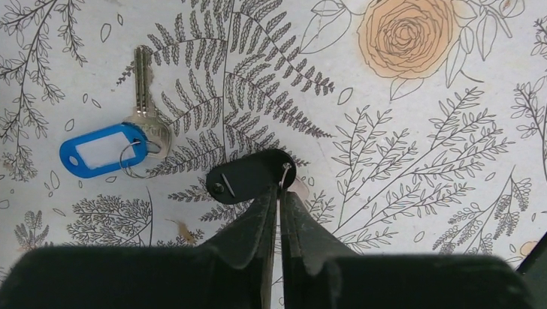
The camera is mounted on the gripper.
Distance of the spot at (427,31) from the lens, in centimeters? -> Its depth is about 13.1 centimeters.
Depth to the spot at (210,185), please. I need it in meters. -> 0.166 meters or so.
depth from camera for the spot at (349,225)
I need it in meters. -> It's roughly 0.173 meters from the lens.
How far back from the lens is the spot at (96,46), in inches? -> The camera is 5.7 inches from the spot at (96,46).
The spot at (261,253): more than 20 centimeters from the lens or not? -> no
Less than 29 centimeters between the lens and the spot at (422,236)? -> yes
